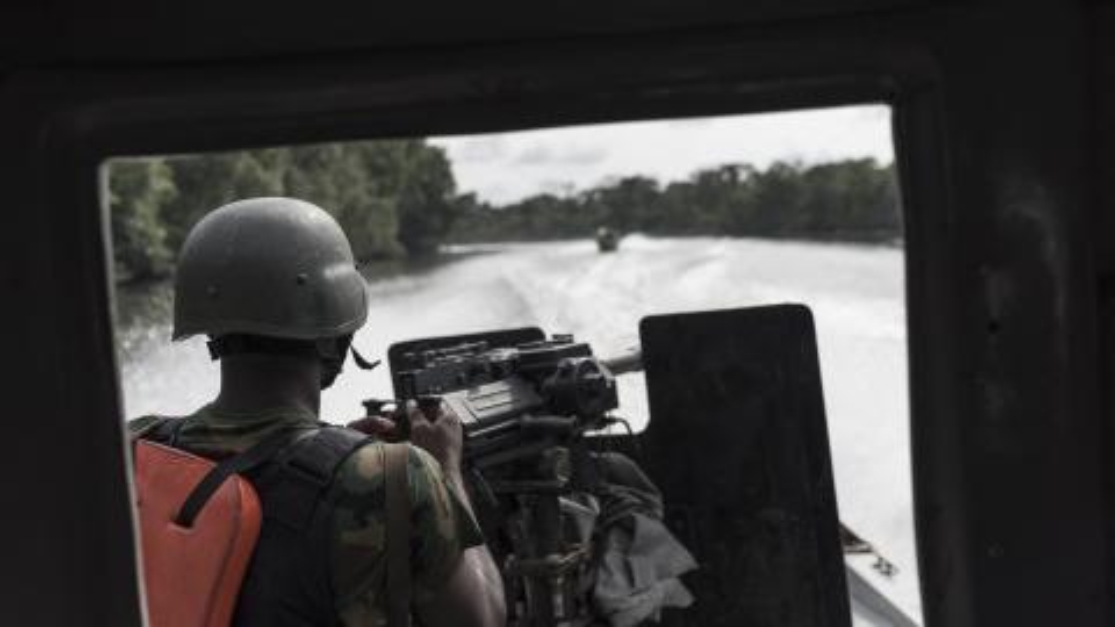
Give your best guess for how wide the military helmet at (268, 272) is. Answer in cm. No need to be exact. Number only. 25
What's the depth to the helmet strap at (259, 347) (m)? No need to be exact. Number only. 2.78
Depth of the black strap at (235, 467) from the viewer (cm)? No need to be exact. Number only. 257
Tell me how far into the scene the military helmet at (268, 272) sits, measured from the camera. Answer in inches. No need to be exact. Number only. 109
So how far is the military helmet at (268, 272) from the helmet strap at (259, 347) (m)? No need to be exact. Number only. 0.10
